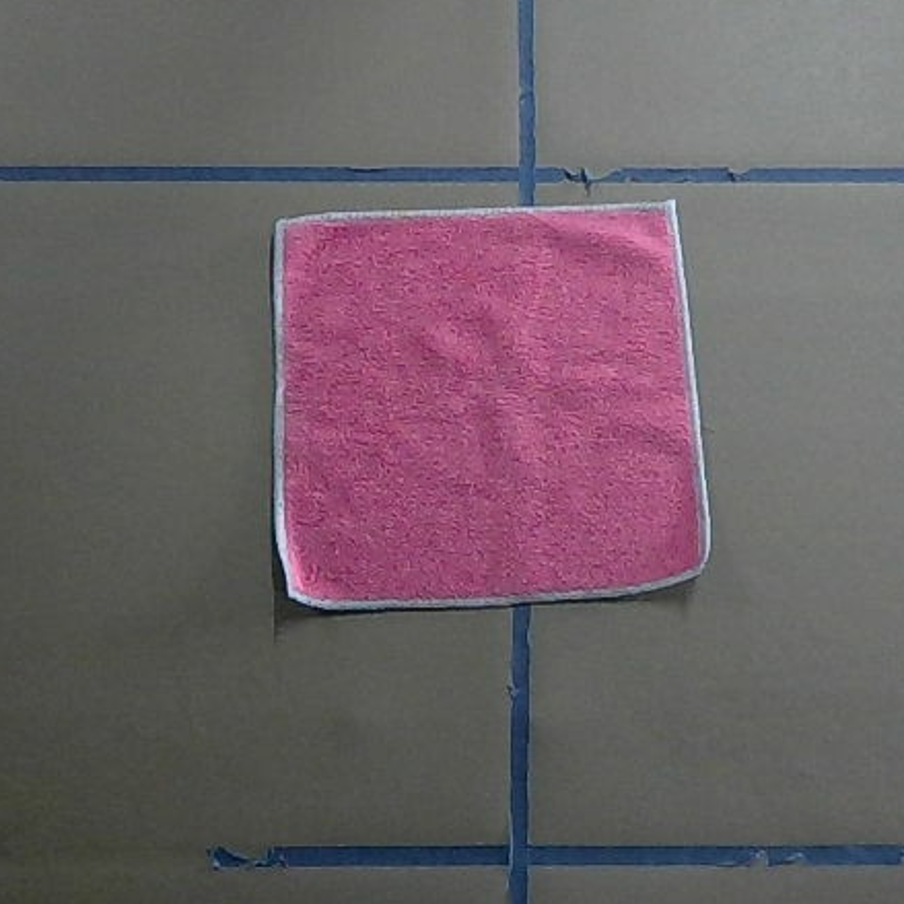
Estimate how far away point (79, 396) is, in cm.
84.7
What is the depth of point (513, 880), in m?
0.753
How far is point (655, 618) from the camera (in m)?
0.800
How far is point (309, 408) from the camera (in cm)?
84.1
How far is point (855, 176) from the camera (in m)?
0.899
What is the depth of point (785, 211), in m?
0.892
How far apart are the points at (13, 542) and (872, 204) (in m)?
0.546
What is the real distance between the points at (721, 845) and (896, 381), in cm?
28.3
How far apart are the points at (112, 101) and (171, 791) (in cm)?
42.6
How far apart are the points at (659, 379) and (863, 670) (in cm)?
20.0
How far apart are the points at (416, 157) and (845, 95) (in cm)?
27.7
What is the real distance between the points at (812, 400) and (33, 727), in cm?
47.1
